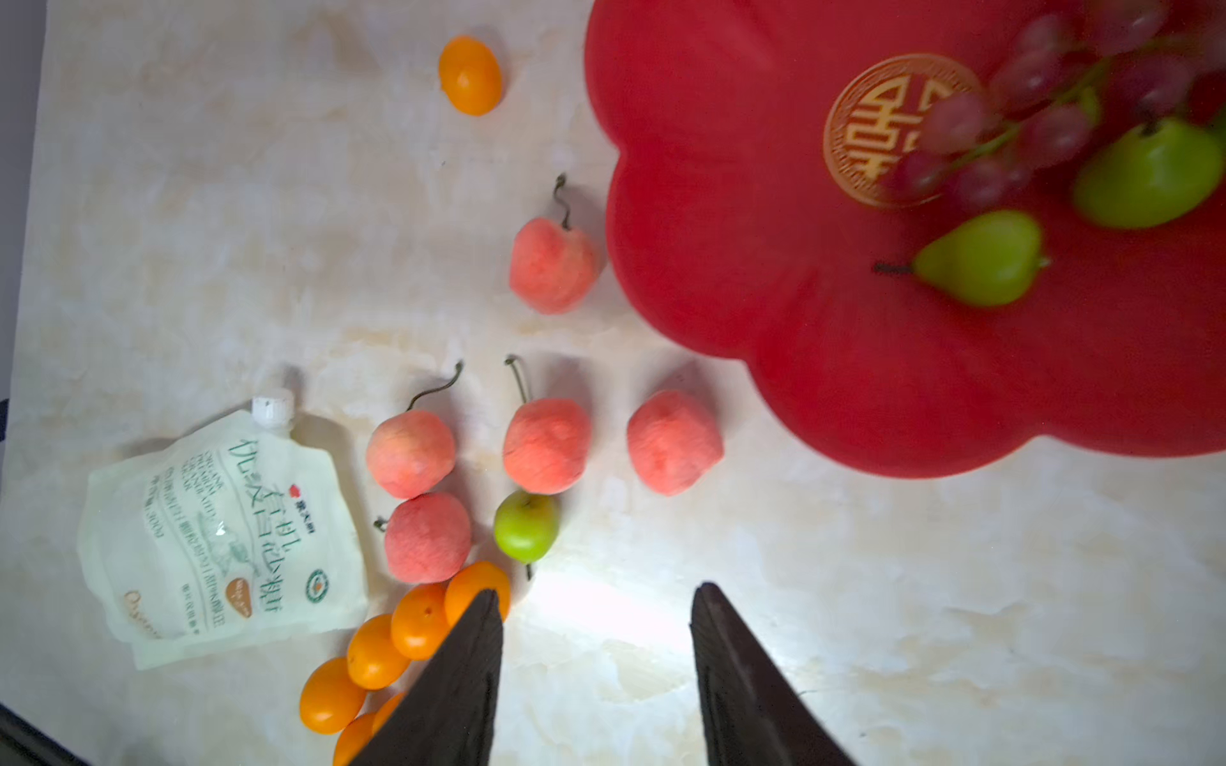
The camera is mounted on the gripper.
> To swap the green pear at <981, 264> and the peach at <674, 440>, which way should someone at the camera slide the peach, left or right?
right
> If this image were shown on a transparent display and viewed from its back, is the orange at <470, 73> to the left or right of the green pear?
right
> Starting at the orange at <470, 73> and applying the offset to the peach twice, on which side of the peach do you land, left or right?
right
